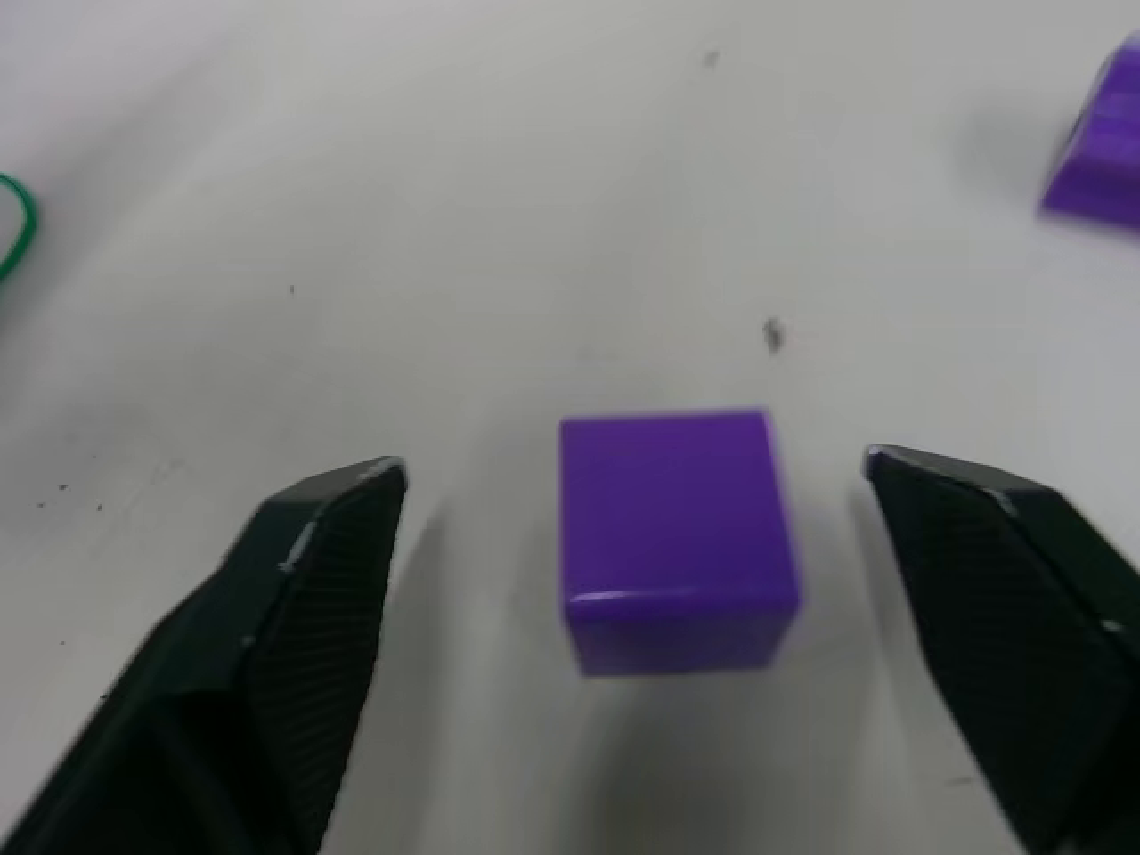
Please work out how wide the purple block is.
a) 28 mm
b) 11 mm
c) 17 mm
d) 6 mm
a)
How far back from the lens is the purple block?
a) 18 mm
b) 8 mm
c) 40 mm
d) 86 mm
d)
